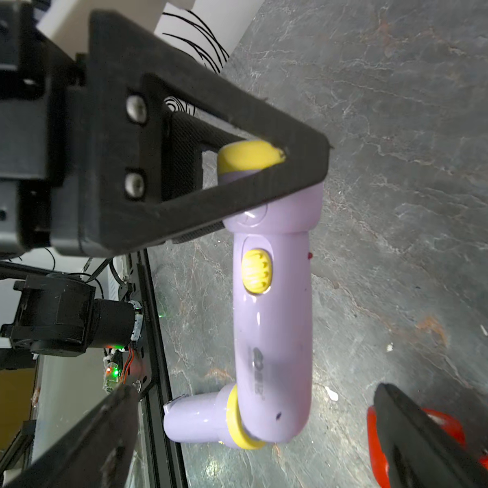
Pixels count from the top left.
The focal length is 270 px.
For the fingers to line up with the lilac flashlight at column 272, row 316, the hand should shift 0.5 cm right.
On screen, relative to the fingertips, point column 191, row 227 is higher.
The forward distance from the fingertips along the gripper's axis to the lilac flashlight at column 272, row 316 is 2.4 cm.
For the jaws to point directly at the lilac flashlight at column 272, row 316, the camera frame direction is up.
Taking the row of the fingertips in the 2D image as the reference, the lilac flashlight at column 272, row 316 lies above it.
